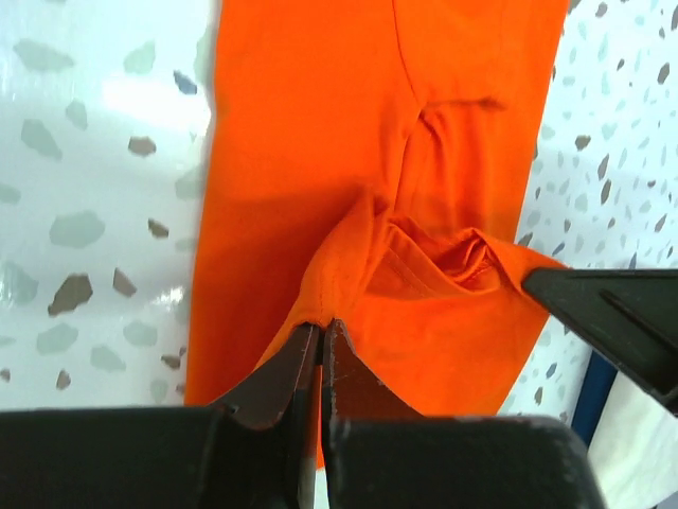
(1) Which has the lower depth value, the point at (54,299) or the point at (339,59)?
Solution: point at (54,299)
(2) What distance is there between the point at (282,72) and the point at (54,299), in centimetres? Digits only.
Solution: 13.7
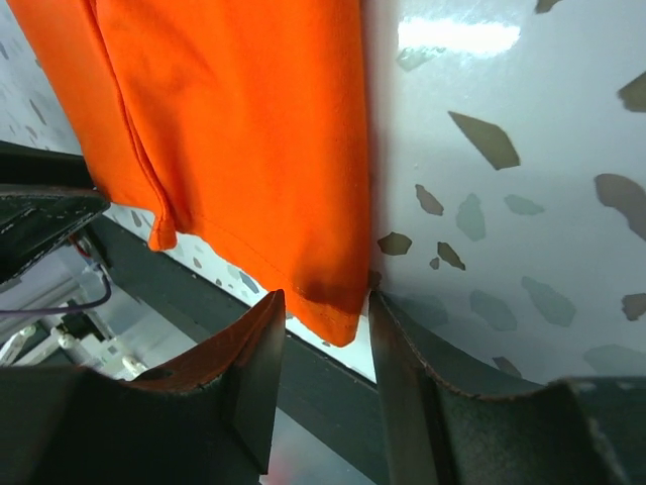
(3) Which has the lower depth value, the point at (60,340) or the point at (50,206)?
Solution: point at (50,206)
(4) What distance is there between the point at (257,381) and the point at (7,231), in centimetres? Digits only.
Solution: 21.8
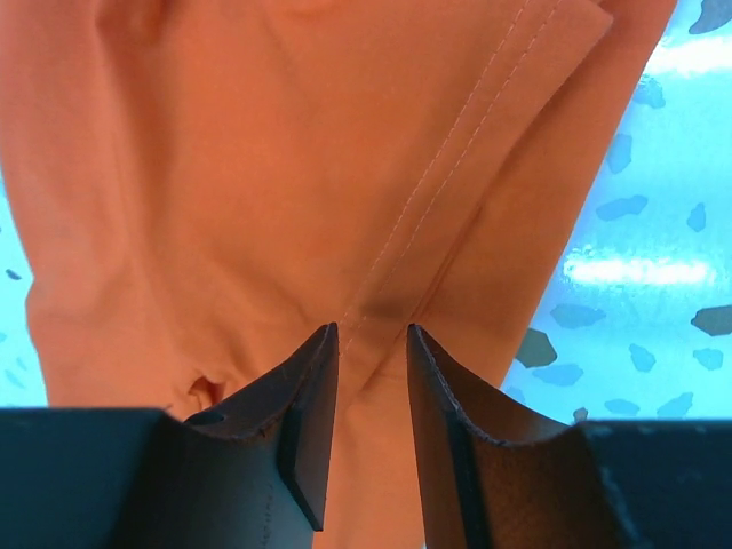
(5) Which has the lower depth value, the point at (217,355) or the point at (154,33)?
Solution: point at (154,33)
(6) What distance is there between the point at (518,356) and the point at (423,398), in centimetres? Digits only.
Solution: 7.9
